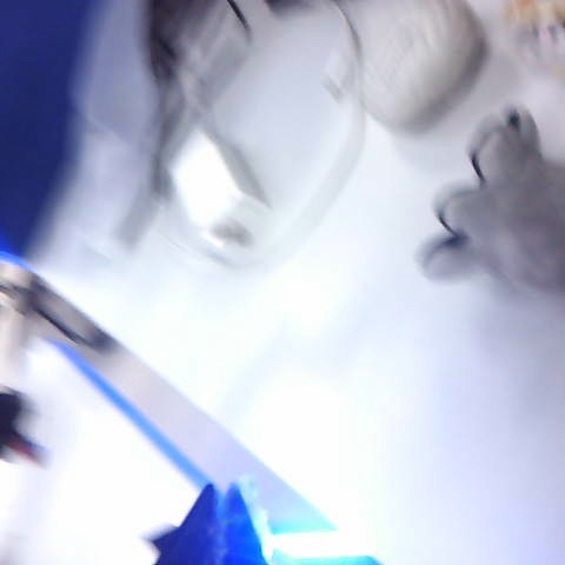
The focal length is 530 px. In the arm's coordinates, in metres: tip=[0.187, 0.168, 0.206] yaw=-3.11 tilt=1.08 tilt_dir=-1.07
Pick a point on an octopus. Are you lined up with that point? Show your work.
Octopus: pixel (533, 223)
Spot straight below the gripper: (535, 491)
Error right in the image: about 0.029 m
Error up in the image: about 0.095 m
Image right, in the arm's axes = (cos(yaw), sin(yaw)) = (cos(-3.11), sin(-3.11)) = (-1.000, -0.032)
Image up, in the arm's axes = (-sin(yaw), cos(yaw)) = (0.032, -1.000)
Move = error right * image right + error up * image up = 0.029 * (-1.000, -0.032) + 0.095 * (0.032, -1.000) = (-0.026, -0.096) m
Target = tip + move = (0.187, 0.168) + (-0.026, -0.096) = (0.161, 0.072) m
Distance to move = sqrt((-0.026)^2 + (-0.096)^2) = 0.099 m
Lined up (within 0.02 m)? 0.099 >= 0.02, so no
